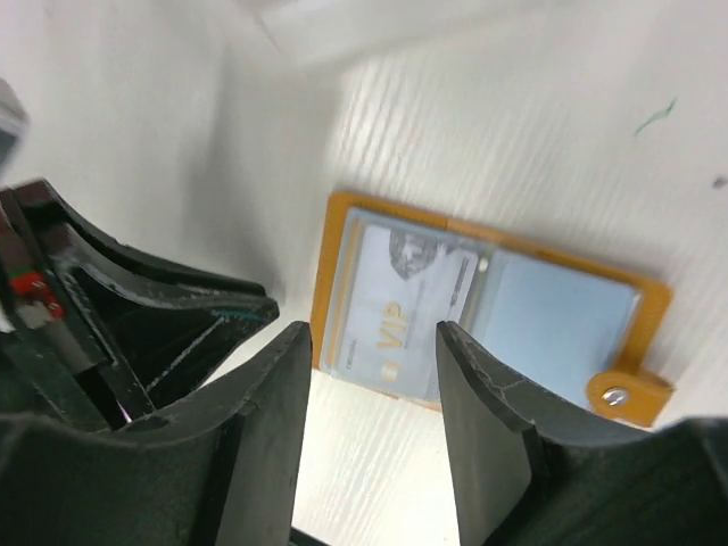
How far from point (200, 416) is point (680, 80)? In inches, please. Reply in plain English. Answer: The segment joining point (680, 80) and point (200, 416) has a length of 8.1 inches.
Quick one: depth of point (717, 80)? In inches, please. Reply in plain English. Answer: In camera coordinates, point (717, 80) has a depth of 7.1 inches.
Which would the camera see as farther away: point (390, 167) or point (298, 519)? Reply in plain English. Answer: Of point (390, 167) and point (298, 519), the one with the larger depth is point (298, 519).
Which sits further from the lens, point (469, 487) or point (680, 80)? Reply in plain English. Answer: Of point (680, 80) and point (469, 487), the one farther from the camera is point (680, 80).
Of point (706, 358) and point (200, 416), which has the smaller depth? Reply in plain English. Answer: Out of point (706, 358) and point (200, 416), closest to the camera is point (200, 416).
